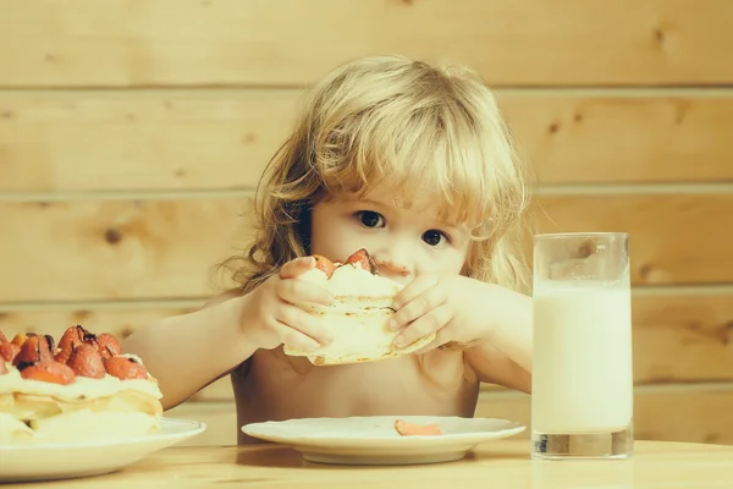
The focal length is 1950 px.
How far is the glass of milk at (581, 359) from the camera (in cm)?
106.7
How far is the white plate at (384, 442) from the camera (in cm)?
106.1
